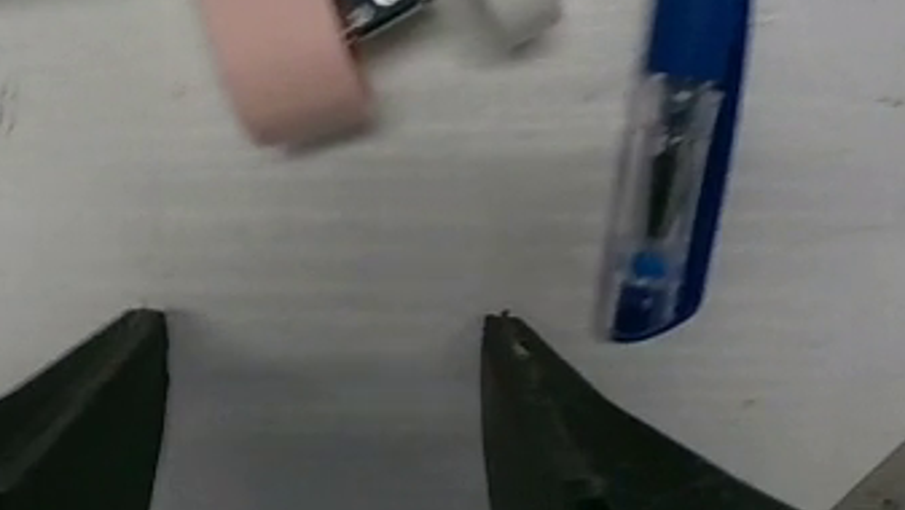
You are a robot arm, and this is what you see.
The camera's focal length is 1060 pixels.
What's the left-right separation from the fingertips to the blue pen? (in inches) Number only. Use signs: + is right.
1.9

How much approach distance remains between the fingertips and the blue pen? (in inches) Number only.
0.8

